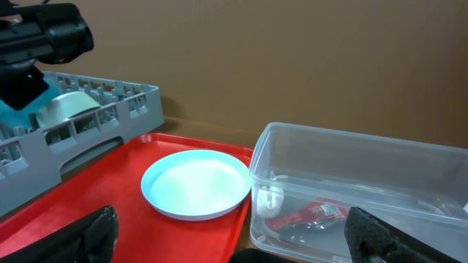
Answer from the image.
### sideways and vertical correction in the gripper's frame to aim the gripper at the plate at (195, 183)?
6.5 cm left, then 18.5 cm down

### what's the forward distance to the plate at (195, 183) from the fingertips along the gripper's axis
26.8 cm

